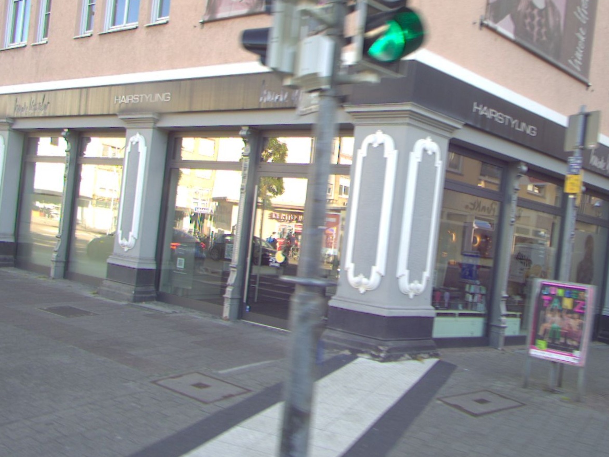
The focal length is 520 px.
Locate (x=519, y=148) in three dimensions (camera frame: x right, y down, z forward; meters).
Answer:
(3.43, -1.23, 7.90)

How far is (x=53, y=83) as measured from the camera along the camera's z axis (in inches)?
457

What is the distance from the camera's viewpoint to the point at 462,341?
7798mm

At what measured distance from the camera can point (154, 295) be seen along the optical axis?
9.71 meters

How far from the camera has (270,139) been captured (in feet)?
29.1

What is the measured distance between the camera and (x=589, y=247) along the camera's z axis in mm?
9891

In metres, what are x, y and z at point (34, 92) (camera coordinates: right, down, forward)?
(-5.66, -2.77, 12.08)

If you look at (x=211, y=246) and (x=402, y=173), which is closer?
(x=402, y=173)

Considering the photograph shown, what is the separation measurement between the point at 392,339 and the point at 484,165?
3.71 meters

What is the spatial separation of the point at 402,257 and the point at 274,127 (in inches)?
118

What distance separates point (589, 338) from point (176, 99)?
7.32 meters

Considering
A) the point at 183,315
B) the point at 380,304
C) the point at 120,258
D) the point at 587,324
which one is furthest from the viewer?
the point at 120,258

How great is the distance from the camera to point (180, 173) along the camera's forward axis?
10188 mm

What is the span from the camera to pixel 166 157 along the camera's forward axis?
987cm

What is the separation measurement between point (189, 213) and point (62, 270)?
373 cm

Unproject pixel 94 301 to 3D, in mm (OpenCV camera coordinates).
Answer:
(-3473, 1200, 9217)

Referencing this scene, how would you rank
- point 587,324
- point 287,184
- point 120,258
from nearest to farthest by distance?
point 587,324
point 120,258
point 287,184

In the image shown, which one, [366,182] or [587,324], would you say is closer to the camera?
[587,324]

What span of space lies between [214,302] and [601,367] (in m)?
6.33

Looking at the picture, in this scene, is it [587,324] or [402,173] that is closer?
[587,324]

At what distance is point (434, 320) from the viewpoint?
22.5 feet

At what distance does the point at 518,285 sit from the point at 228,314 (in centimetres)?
521

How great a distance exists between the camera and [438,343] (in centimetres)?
745
